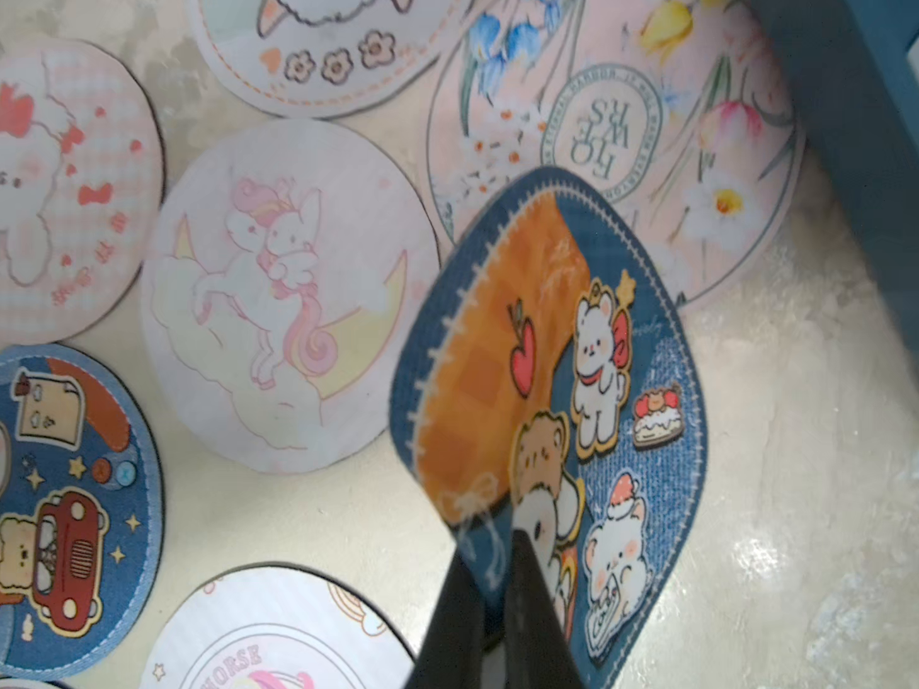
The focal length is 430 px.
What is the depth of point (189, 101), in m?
0.25
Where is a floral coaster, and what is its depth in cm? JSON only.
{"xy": [635, 92], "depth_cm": 20.6}
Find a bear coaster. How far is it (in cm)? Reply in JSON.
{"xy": [39, 480], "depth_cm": 25.5}
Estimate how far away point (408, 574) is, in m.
0.21
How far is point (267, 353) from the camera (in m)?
0.23
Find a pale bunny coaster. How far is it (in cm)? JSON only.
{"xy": [48, 179], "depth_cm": 26.4}
